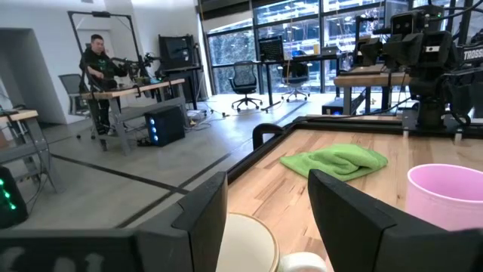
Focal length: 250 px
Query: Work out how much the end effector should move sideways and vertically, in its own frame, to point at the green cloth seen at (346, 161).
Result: 18.2 centimeters right, 14.3 centimeters down
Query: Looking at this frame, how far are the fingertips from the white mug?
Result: 9.8 centimeters
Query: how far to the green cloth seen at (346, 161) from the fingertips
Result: 39.9 centimeters
